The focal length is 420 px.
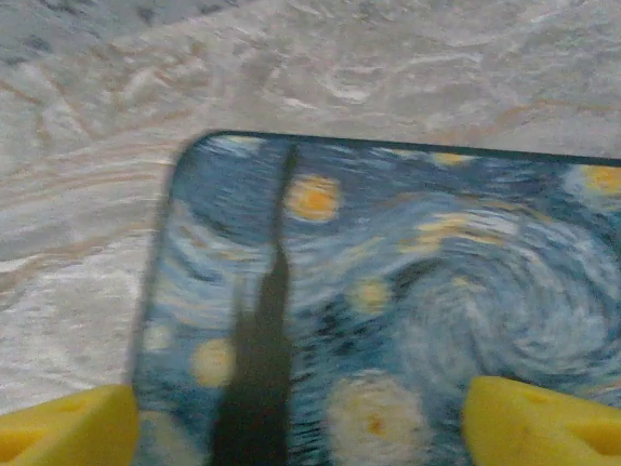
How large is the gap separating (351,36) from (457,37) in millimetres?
48

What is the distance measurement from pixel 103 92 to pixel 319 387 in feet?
0.622

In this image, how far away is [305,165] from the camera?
0.108 meters

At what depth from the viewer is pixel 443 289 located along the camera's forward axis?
0.098m

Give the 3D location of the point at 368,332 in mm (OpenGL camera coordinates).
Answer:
(13, -23, -98)

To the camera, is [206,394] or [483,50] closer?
[206,394]

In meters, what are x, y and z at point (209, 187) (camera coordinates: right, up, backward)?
(-0.026, 0.012, -0.110)

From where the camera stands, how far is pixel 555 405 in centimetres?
7.7

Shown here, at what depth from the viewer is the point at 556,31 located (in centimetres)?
19.1

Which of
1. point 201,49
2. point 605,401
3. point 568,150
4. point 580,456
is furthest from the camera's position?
point 201,49

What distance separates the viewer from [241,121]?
19.8 cm

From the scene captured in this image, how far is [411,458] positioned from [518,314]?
0.132 feet

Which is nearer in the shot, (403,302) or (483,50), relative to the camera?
(403,302)

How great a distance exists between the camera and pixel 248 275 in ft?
0.340

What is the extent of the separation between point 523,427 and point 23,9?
0.262m

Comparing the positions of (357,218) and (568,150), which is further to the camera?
(568,150)

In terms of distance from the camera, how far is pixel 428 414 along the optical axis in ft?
0.303

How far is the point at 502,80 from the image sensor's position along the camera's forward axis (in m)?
0.189

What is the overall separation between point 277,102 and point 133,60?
0.265ft

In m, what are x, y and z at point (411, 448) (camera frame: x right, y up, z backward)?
(0.022, -0.047, -0.091)

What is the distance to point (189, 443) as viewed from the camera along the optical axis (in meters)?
0.096

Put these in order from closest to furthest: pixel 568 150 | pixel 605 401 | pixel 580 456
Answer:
1. pixel 580 456
2. pixel 605 401
3. pixel 568 150

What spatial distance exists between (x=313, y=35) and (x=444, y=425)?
18.0cm
